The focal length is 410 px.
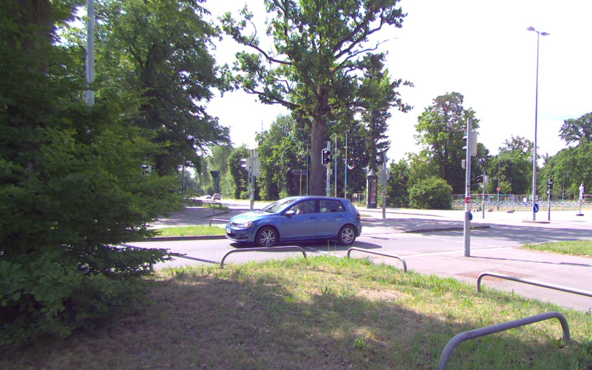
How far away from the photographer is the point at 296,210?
39.4 ft

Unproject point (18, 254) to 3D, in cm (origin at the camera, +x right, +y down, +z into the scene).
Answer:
(-226, 55, 349)

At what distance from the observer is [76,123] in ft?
15.7

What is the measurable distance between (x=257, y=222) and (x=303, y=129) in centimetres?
6972

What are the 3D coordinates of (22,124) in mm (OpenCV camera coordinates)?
(-2571, -541, 4089)

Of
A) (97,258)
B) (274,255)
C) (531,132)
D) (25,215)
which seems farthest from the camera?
(531,132)

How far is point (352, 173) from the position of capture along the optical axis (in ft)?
245

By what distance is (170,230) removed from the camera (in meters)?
13.4

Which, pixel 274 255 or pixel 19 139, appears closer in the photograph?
pixel 19 139

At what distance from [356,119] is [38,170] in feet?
236

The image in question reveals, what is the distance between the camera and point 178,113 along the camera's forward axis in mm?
32083

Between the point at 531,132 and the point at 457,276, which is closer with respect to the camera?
the point at 457,276

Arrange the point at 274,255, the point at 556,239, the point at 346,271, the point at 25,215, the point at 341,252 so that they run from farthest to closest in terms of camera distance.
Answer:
the point at 556,239, the point at 341,252, the point at 274,255, the point at 346,271, the point at 25,215

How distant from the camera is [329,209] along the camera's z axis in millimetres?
12365

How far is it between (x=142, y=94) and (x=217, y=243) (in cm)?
727

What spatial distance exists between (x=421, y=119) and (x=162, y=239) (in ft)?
243

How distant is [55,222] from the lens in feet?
12.4

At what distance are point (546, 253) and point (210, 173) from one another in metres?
26.9

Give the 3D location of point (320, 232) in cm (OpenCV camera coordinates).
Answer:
(75, 136, 1218)

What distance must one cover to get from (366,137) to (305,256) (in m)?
64.6

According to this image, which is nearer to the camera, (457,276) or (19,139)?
(19,139)

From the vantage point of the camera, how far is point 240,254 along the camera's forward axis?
998cm

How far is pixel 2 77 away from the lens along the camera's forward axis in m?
3.82
